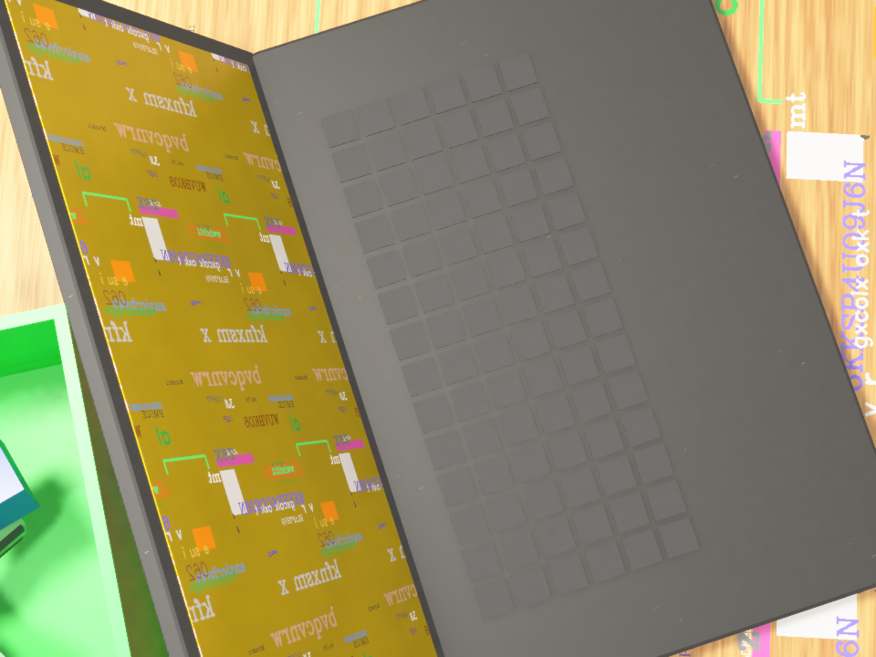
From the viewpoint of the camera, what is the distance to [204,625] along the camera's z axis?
59.2cm

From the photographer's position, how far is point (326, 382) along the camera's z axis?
2.483 ft

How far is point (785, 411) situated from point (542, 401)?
12.0 cm

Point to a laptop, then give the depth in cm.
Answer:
(444, 328), 79.2 cm

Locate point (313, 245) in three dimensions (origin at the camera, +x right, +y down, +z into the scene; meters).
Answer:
(-0.062, -0.042, 0.799)

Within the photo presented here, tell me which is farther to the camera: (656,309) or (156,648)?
(656,309)

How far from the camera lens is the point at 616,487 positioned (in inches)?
30.74

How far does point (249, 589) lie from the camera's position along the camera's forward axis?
24.78 inches

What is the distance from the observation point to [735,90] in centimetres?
81.1

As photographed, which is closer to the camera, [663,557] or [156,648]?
[156,648]

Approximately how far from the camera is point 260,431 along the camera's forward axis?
683 mm

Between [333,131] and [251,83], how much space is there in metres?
0.047

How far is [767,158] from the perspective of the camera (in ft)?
2.647

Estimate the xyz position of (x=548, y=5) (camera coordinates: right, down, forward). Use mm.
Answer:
(57, -166, 817)

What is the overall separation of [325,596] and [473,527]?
0.117 meters

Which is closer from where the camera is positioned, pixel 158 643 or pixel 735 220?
pixel 158 643

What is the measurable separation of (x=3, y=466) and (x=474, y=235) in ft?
0.837

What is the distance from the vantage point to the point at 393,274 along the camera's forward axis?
2.612 ft
